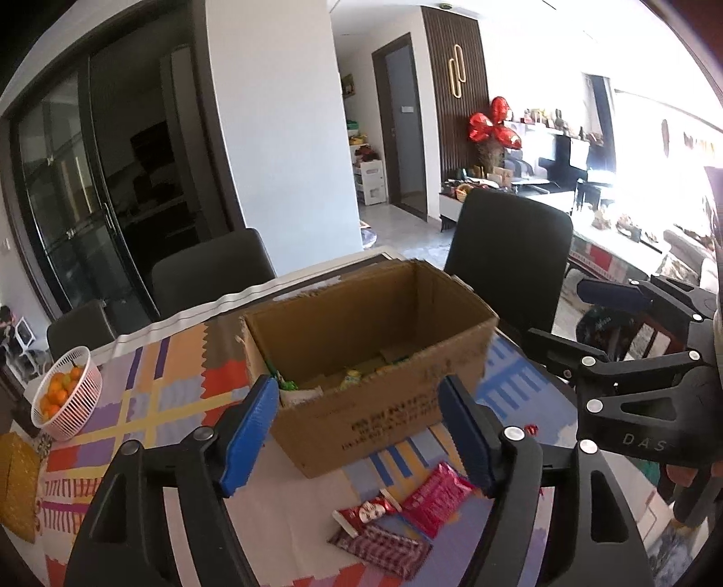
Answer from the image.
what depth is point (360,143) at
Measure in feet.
It's roughly 11.2 feet from the lens.

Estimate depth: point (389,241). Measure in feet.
I'd estimate 8.5 feet.

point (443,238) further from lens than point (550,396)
yes

